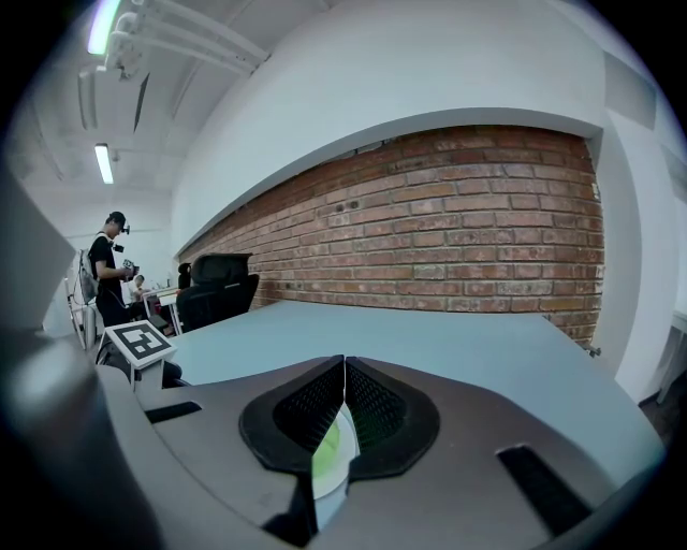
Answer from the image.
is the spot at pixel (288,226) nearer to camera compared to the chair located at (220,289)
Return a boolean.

False

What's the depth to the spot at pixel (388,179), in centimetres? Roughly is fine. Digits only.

55

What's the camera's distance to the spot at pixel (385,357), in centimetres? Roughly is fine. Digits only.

34

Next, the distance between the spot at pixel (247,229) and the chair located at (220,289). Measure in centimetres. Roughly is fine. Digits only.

55

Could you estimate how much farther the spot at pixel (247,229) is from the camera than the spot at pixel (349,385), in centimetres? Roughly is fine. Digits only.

93

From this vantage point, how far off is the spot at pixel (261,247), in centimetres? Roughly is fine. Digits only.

97

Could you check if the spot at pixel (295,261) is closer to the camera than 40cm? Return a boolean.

False

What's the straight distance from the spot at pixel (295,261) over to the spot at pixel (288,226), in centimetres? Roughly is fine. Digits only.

20

